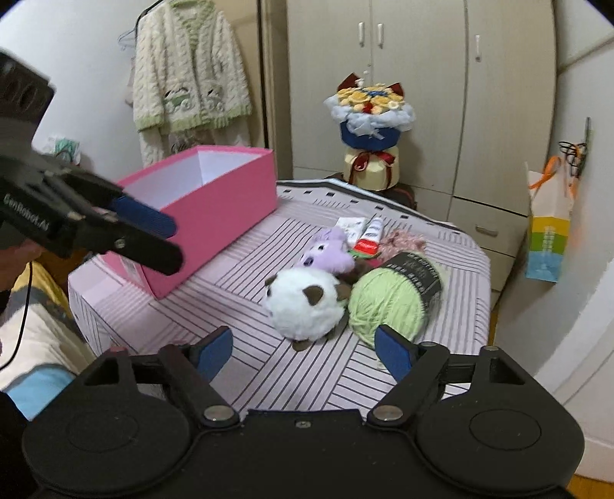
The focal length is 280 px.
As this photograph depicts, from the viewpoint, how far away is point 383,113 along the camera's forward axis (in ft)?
2.408

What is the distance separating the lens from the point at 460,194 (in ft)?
3.208

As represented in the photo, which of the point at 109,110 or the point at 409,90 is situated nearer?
the point at 409,90

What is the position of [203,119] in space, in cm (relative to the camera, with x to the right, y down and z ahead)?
(-44.2, -65.8, 110.0)

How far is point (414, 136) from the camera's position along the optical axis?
37.28 inches

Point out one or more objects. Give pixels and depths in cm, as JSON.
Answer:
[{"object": "green yarn ball", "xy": [392, 301], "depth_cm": 25.1}, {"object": "white round plush", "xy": [305, 305], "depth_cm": 26.0}, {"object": "open pink box", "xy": [215, 215], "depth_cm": 39.0}, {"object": "tube", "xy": [370, 238], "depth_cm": 40.2}, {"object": "flower bouquet", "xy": [370, 131], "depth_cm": 77.1}, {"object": "purple plush", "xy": [326, 255], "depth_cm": 32.7}]

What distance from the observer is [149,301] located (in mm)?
342

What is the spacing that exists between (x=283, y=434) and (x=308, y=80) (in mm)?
1239

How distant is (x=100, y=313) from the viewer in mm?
319

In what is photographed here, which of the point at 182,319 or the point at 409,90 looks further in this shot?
the point at 409,90

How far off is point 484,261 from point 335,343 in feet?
0.992

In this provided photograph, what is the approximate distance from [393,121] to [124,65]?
1.584 meters

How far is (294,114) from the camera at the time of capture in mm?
1114

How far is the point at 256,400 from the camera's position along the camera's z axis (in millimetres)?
239

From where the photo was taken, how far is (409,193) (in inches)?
38.09

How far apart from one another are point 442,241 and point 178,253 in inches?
16.77

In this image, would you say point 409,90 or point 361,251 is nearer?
point 361,251

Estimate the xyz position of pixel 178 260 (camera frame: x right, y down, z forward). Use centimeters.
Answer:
(-7.4, -0.4, 15.9)
